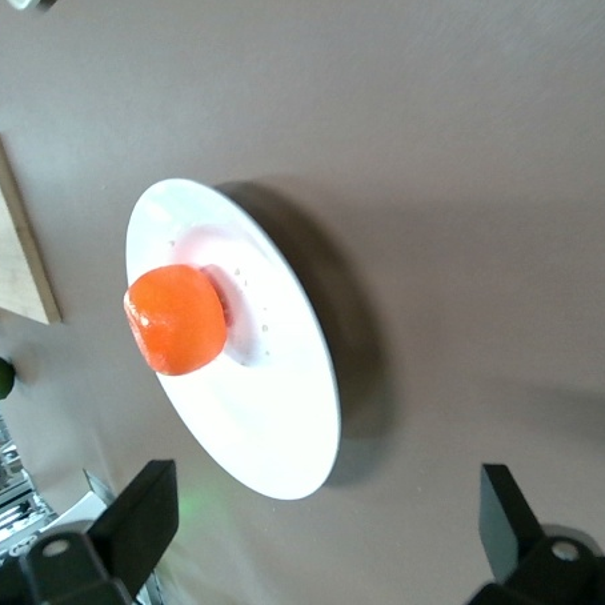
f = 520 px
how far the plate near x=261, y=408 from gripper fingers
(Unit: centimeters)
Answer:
Around 19.8 centimeters, I'd say.
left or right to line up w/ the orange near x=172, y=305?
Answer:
From what I can see, left.
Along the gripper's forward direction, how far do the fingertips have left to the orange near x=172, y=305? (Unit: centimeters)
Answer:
15.4 centimeters forward.
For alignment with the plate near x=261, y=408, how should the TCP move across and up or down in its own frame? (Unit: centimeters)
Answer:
The in-plane displacement from the gripper axis to the plate near x=261, y=408 amounts to 5.9 centimeters left and 4.4 centimeters down.
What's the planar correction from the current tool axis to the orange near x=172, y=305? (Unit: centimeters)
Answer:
The gripper should go 10.6 centimeters left and 3.1 centimeters up.
